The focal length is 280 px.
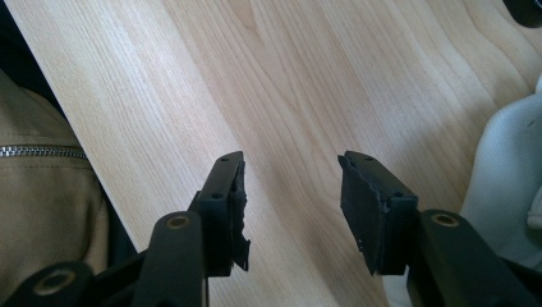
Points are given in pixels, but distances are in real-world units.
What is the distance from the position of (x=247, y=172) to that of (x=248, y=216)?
0.083 ft

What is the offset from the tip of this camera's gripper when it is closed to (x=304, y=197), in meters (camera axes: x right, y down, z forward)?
(0.010, 0.018, 0.042)

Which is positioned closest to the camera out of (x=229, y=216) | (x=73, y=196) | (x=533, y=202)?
(x=229, y=216)

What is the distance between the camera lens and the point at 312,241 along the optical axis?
0.506 ft

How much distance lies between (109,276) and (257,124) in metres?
0.109

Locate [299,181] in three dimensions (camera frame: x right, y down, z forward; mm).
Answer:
(16, 15, 155)

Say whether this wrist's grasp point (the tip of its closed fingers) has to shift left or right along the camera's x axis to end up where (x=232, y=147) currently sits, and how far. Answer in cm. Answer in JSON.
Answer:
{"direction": "left", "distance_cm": 3.1}

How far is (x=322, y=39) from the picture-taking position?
0.155m

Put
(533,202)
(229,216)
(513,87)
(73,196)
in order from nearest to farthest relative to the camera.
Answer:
1. (229,216)
2. (533,202)
3. (513,87)
4. (73,196)

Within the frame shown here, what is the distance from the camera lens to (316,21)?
0.155m

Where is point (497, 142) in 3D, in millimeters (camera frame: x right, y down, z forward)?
(104, -5, 126)

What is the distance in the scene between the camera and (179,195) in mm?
159

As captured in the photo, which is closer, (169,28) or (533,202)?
(533,202)

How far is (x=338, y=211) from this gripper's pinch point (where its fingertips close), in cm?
5.6

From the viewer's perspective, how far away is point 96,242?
0.704 ft

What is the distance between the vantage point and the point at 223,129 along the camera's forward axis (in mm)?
158

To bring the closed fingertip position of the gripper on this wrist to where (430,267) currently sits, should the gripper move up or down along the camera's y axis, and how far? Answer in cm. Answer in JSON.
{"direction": "down", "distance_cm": 1.8}

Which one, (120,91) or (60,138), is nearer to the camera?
(120,91)

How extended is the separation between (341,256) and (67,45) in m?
0.202

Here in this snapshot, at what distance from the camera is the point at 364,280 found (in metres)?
0.152

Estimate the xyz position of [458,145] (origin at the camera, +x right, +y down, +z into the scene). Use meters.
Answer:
(0.102, -0.004, 0.150)

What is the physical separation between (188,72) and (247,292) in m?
0.129

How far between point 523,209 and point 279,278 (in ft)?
0.411

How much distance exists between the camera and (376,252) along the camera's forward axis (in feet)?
0.239

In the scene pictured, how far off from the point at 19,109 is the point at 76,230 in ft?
0.306

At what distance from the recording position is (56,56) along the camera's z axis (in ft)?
0.541
